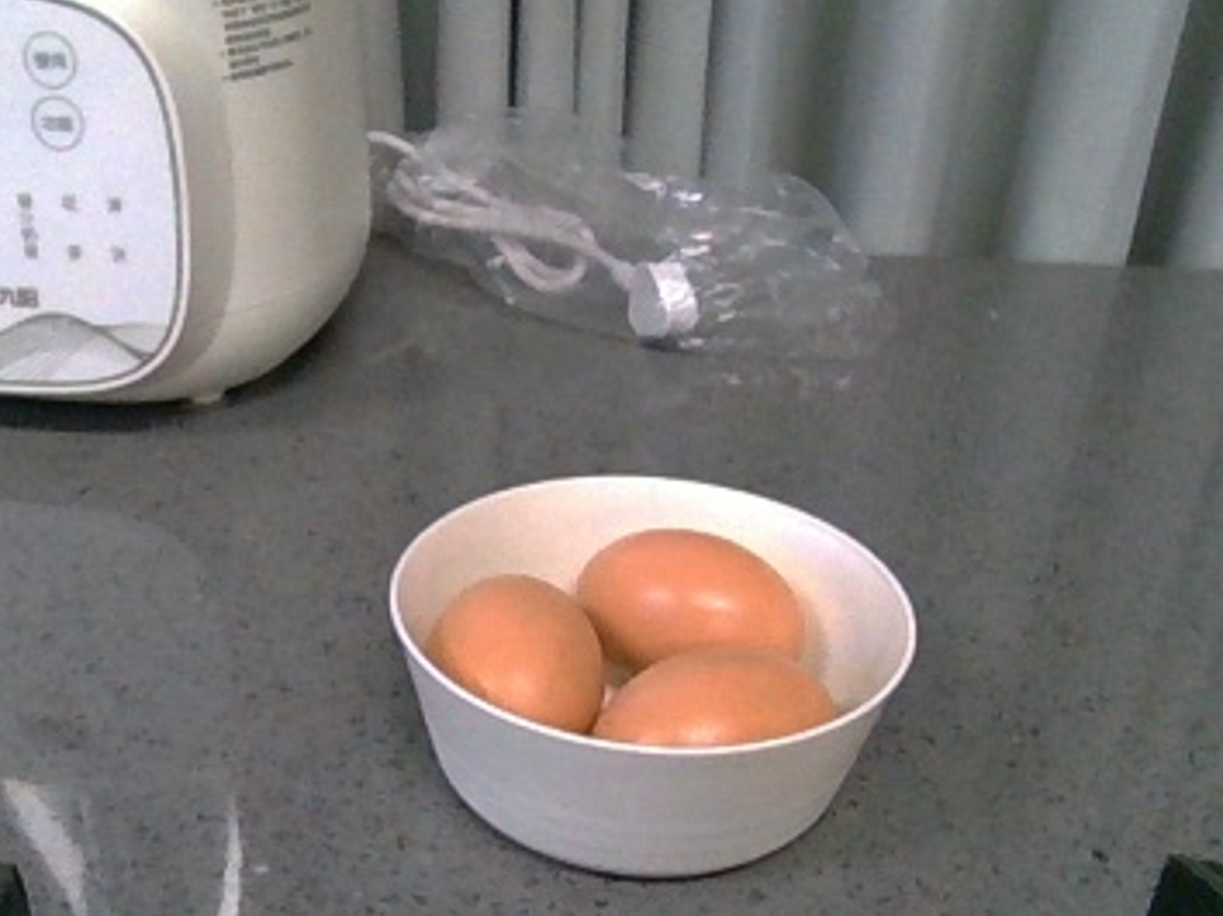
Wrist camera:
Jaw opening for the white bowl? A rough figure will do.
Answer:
roughly 11 cm
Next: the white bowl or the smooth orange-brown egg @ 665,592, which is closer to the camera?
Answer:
the white bowl
